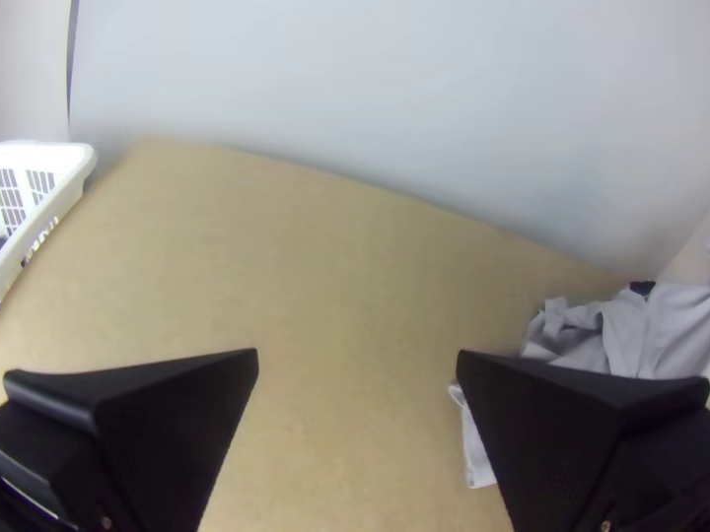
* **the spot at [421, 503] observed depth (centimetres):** 20
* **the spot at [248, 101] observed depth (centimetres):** 59
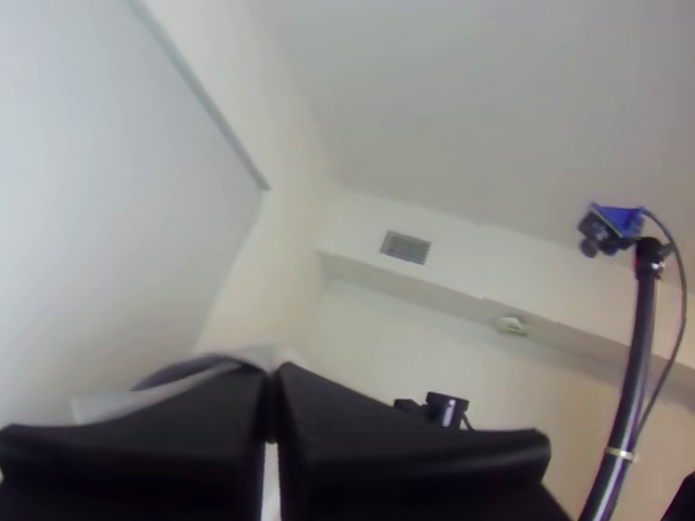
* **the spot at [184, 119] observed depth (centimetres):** 100
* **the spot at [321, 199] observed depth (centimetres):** 191
